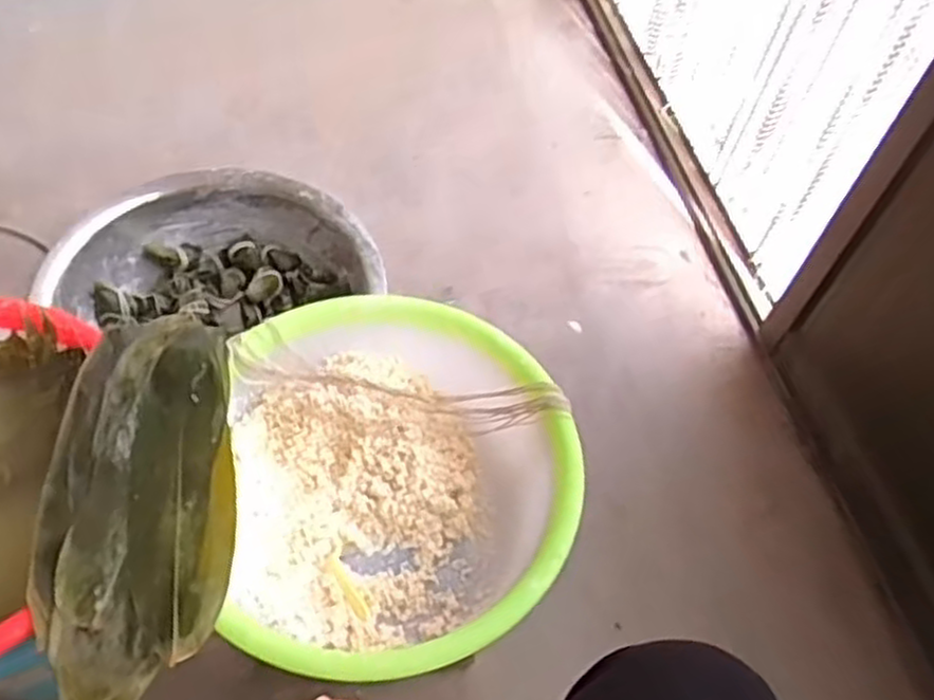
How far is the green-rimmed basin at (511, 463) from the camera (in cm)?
72.3
